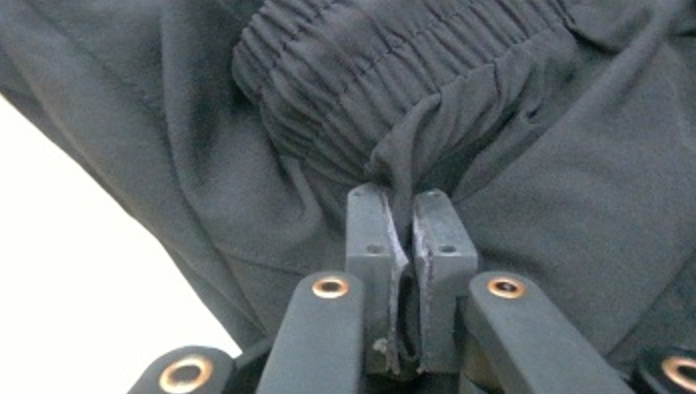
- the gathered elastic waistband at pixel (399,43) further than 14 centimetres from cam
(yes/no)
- no
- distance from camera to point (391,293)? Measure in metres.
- 0.08 metres, roughly.
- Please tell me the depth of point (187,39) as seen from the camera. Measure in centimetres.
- It's 14 centimetres away.
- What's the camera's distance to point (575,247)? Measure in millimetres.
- Roughly 99 millimetres from the viewpoint.
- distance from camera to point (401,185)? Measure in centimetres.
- The depth is 10 centimetres.
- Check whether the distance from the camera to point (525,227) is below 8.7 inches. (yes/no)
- yes
